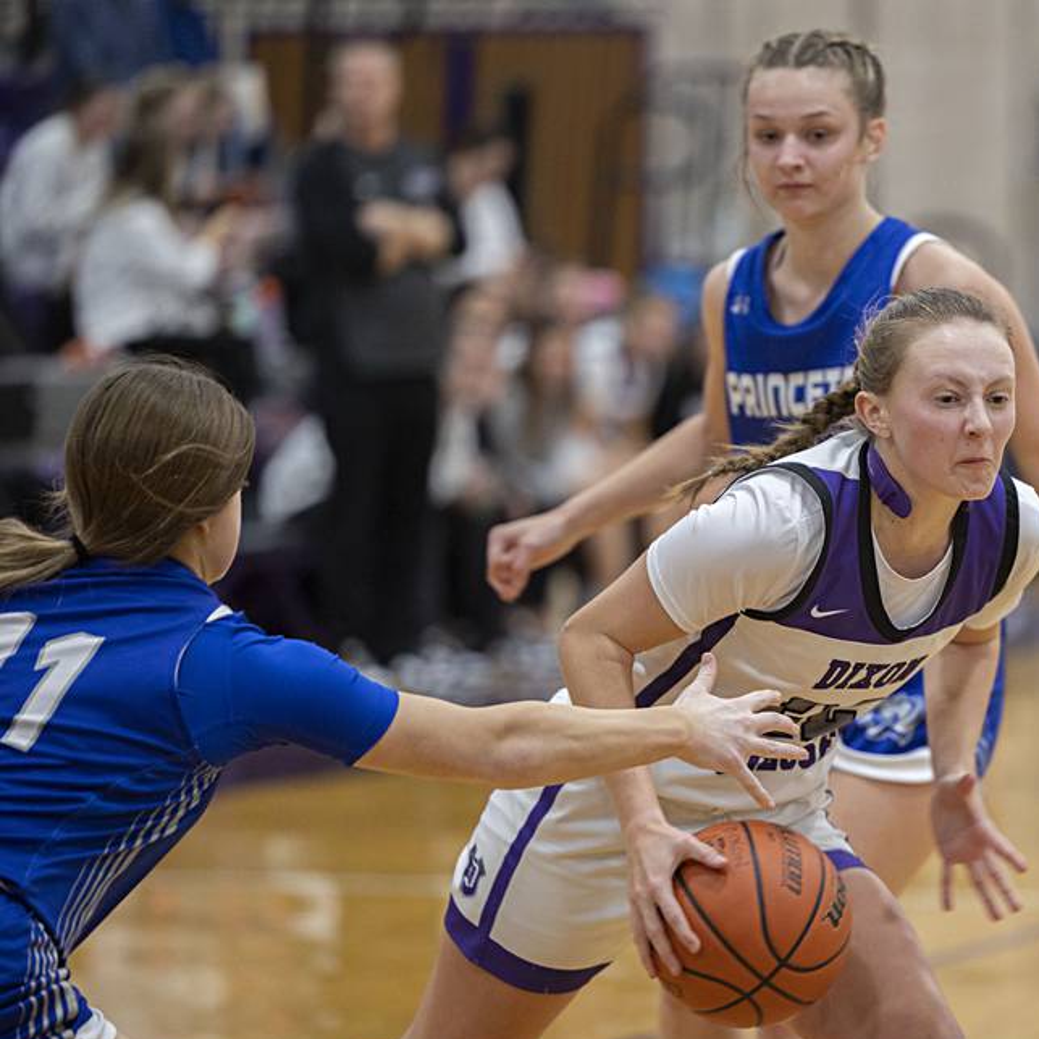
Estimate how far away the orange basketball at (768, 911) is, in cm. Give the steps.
Endpoints: (753, 819), (753, 1028)
Real size ≈ 25.8 cm
Apparent size = 1028 - 819 = 209 px
Focal length ≈ 4860 px
Depth = focal length * real size / apparent size = 4860 * 25.8 / 209 = 599.9 cm
